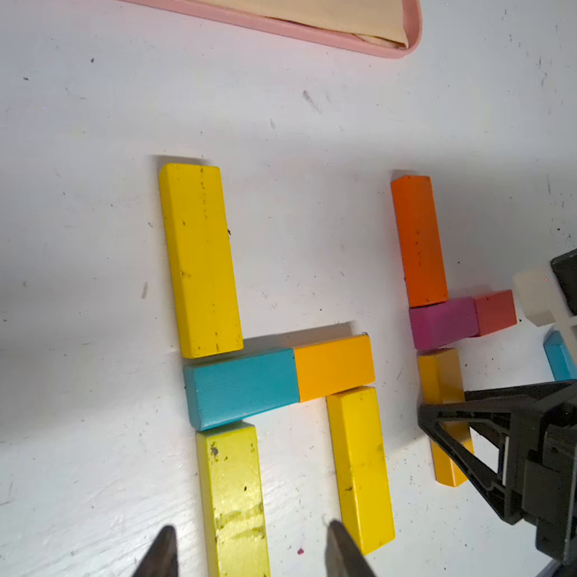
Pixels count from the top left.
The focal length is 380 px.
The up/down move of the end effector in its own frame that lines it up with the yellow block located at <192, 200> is 0.055 meters up.
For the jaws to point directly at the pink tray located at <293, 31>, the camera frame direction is up.
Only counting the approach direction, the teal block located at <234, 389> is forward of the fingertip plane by 0.095 meters.
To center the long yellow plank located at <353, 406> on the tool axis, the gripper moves 0.064 meters to the right and 0.056 meters down.
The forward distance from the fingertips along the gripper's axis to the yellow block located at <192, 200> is 0.132 meters.
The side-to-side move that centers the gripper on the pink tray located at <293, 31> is 0.029 meters to the right.
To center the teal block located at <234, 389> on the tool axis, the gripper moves 0.007 meters to the left and 0.026 meters down.
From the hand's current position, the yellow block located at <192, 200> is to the left.
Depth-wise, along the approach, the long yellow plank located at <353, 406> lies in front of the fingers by 0.122 meters.
